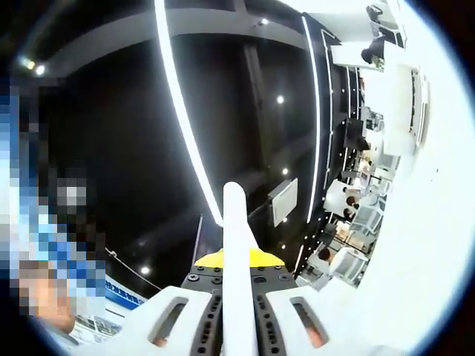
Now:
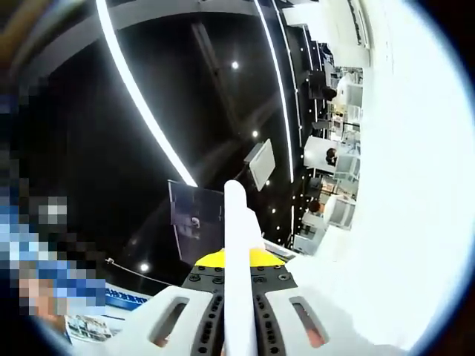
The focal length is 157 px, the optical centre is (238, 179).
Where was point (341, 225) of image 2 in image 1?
[344, 277]
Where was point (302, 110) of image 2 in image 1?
[333, 154]
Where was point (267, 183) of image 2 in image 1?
[284, 220]
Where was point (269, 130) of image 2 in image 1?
[298, 170]
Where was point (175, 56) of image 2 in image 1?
[224, 76]
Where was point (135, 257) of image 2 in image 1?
[138, 258]
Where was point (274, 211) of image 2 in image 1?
[283, 246]
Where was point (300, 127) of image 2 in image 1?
[328, 169]
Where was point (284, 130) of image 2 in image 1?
[313, 169]
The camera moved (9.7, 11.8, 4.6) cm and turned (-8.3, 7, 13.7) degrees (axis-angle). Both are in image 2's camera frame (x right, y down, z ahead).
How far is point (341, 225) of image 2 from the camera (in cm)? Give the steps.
In image 1: (344, 277)
Lens distortion: too large to triangulate
Estimated depth ≈ 192.9 cm
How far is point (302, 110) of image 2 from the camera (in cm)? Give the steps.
In image 1: (333, 154)
Lens distortion: too large to triangulate
Estimated depth ≈ 507.1 cm
